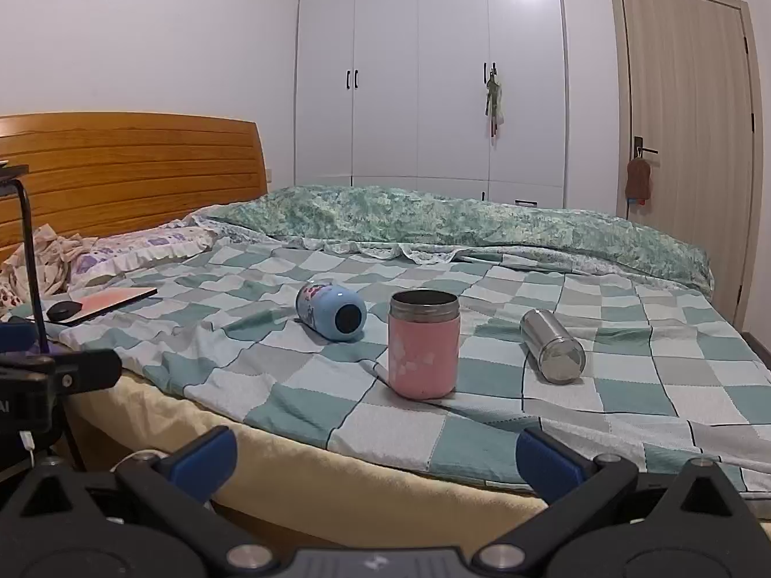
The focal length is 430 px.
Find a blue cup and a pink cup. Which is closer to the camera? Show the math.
Blue cup: pixel (332, 311), depth ~ 63.7 cm
Pink cup: pixel (423, 344), depth ~ 46.1 cm
Comparison: 46.1 < 63.7
Closer: pink cup
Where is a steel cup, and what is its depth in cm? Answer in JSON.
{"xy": [552, 345], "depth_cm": 51.7}
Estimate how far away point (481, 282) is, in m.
0.991
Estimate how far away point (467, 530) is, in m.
0.329
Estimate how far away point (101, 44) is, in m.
1.236
